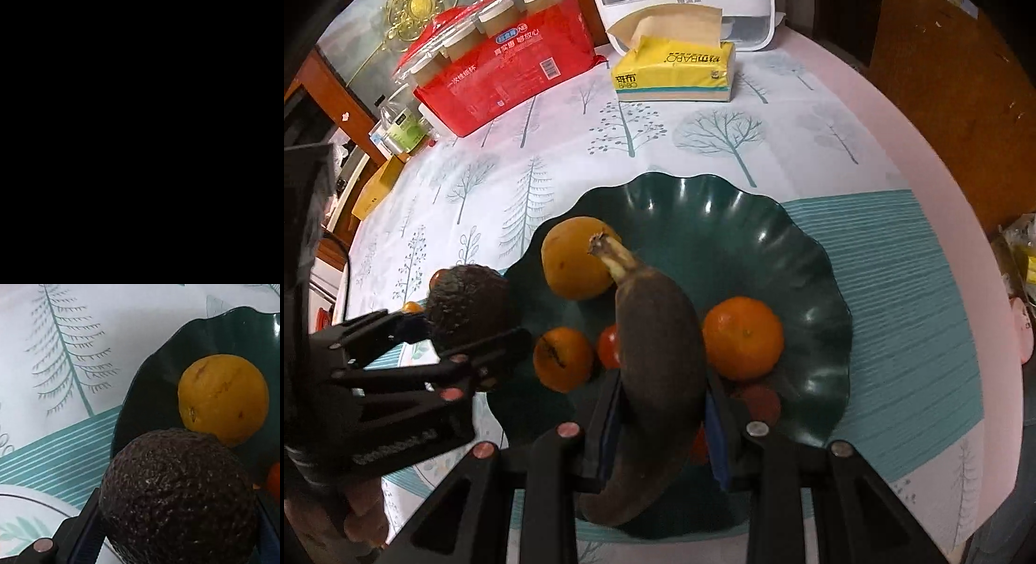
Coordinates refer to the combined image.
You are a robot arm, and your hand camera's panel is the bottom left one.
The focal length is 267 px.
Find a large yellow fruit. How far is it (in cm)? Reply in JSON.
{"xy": [223, 398], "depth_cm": 12.8}
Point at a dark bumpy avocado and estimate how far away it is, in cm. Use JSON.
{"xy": [179, 507], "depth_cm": 7.6}
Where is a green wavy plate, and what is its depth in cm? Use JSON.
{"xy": [263, 337], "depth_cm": 18.9}
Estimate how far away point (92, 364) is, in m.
0.18
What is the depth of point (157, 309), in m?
0.20
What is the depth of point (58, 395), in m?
0.17
